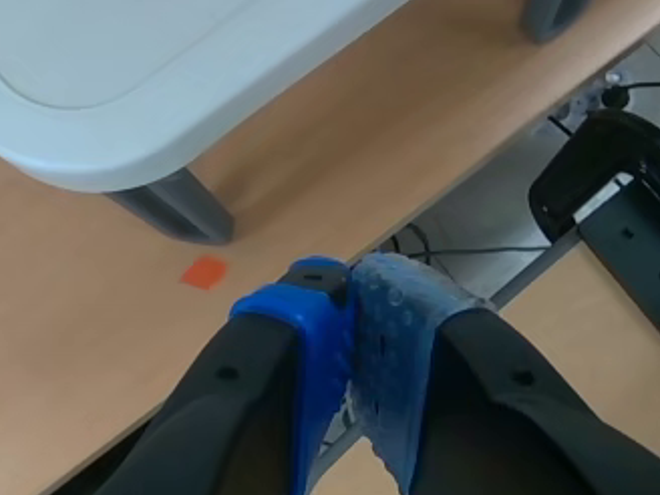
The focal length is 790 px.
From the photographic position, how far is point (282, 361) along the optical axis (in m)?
0.10

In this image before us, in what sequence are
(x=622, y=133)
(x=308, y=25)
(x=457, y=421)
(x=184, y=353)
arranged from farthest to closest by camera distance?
(x=184, y=353)
(x=622, y=133)
(x=308, y=25)
(x=457, y=421)

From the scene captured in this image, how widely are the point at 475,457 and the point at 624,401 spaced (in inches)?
14.83

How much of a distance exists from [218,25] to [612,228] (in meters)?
0.27

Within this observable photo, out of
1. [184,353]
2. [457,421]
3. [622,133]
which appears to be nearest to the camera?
[457,421]

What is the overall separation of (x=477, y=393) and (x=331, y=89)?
0.42 m

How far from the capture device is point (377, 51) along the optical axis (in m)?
0.49

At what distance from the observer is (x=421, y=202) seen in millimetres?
481

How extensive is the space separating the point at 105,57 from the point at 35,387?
28.0 centimetres

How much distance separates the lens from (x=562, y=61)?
484 millimetres

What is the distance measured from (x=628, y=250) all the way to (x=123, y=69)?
0.983 feet

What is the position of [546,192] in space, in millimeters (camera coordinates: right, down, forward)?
(151, -39, 566)

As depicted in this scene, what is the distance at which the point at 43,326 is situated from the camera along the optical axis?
485 mm

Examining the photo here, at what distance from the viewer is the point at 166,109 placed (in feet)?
0.87

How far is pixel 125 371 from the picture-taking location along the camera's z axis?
47.7 cm

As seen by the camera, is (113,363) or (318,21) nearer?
(318,21)

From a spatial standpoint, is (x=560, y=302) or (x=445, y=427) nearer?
(x=445, y=427)

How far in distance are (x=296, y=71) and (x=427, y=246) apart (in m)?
0.87

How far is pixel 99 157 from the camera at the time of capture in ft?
0.87

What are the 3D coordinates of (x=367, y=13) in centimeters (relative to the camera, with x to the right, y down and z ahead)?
(1.3, -8.1, 27.8)

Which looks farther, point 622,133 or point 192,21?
point 622,133

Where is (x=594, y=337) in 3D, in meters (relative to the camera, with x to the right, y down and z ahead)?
(0.145, 0.050, 0.445)

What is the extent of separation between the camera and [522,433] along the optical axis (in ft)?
0.28
